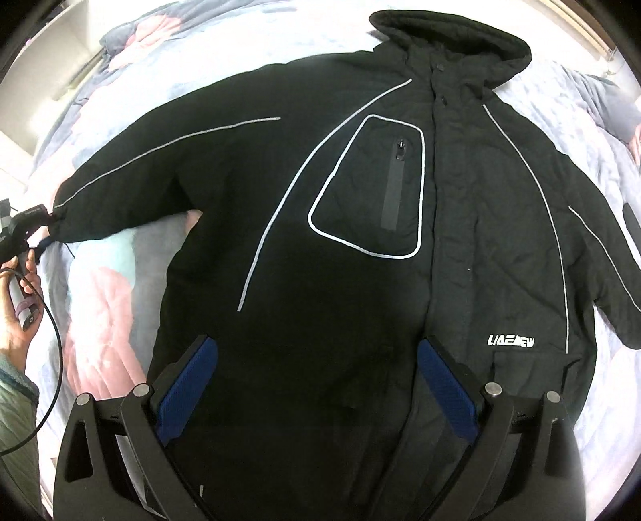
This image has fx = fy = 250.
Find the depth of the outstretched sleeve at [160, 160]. approximately 21.9 centimetres
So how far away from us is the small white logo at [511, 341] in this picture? approximately 17.5 centimetres
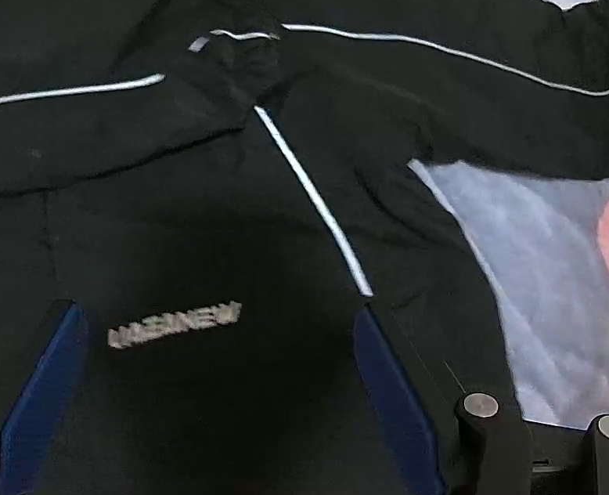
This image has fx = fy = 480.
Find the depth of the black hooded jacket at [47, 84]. approximately 27.0 centimetres
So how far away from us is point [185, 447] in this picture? approximately 23.3 centimetres
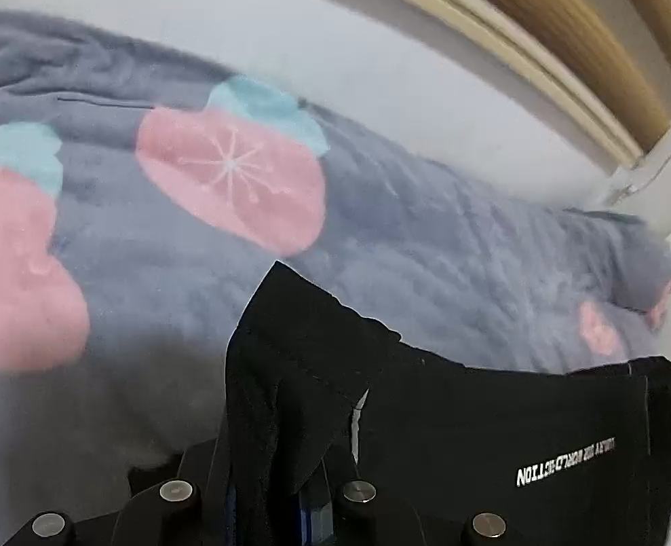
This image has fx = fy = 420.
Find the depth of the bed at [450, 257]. approximately 51.6 centimetres
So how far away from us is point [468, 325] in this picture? approximately 46.3 centimetres
